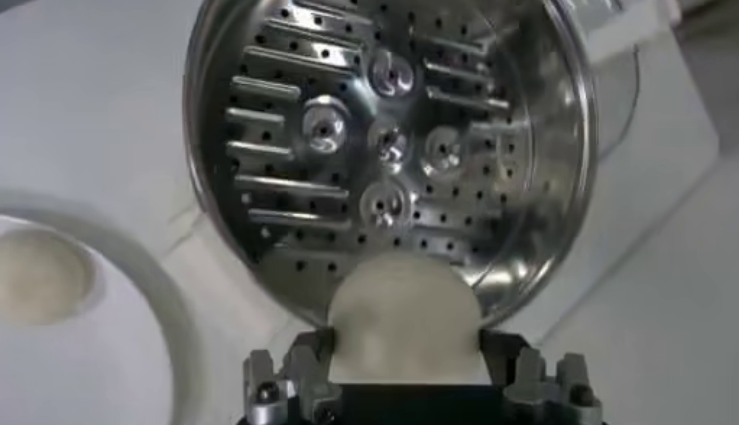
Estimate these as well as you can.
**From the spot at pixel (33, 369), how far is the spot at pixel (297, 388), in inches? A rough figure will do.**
roughly 15 inches

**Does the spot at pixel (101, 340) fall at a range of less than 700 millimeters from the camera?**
yes

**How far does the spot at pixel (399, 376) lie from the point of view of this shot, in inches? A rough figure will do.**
roughly 9 inches

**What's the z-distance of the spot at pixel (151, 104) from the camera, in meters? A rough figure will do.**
roughly 0.45 meters

